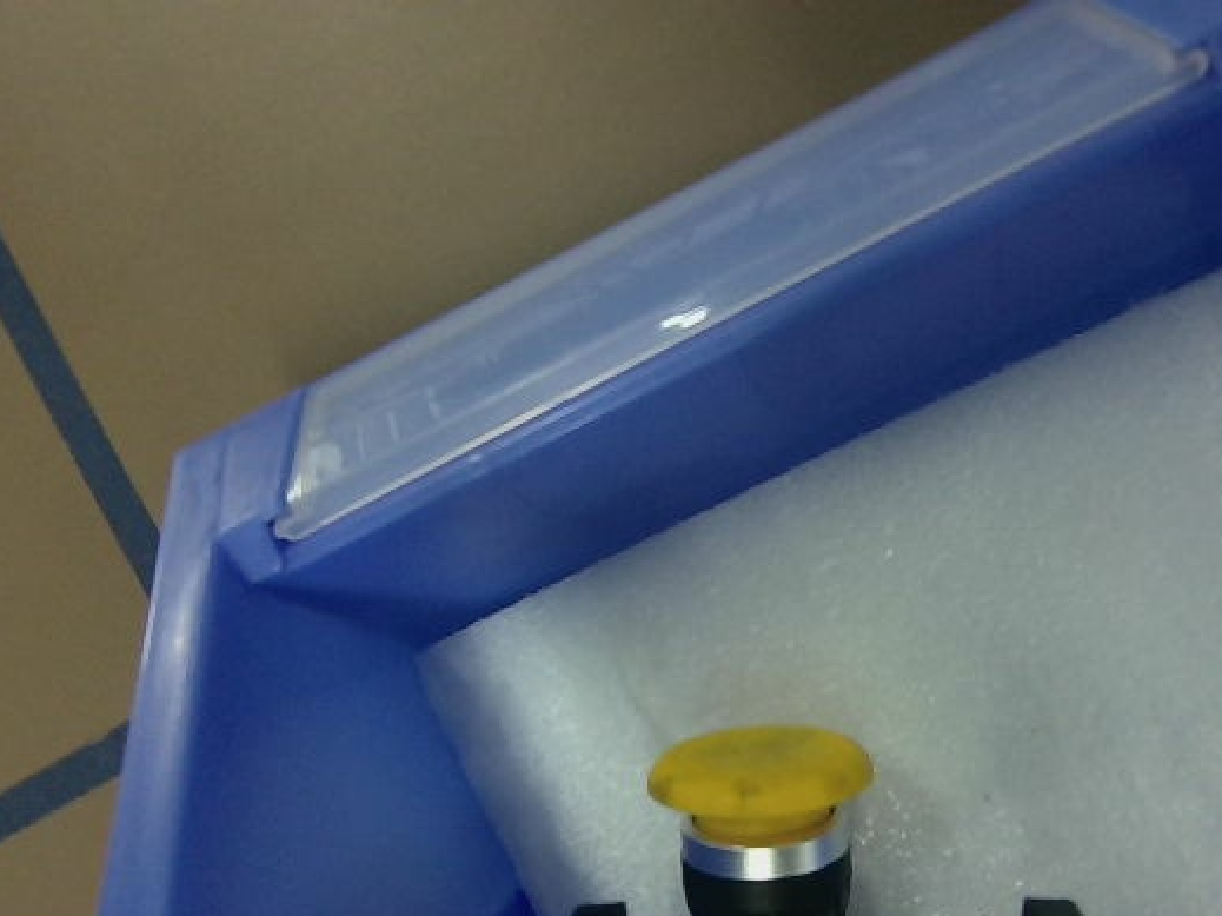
- need distance the yellow-capped button at (x=759, y=787) to the blue bin at (x=319, y=912)
Tell me briefly.
- From the yellow-capped button at (x=759, y=787) to the blue bin at (x=319, y=912) it is 0.072 m.
- How long is the yellow-capped button, as best you can tell? Tell me briefly.
- Physically, the yellow-capped button is about 0.039 m in length.
- Need depth of the yellow-capped button from the camera. Tell me briefly.
- The yellow-capped button has a depth from the camera of 0.181 m.
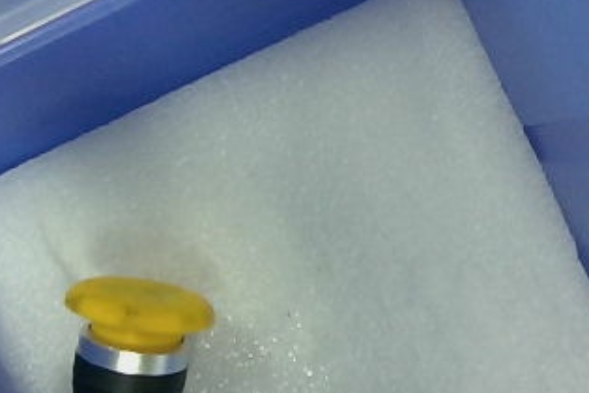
- Need depth of the yellow-capped button from the camera. Tell me briefly.
- The yellow-capped button has a depth from the camera of 0.209 m.
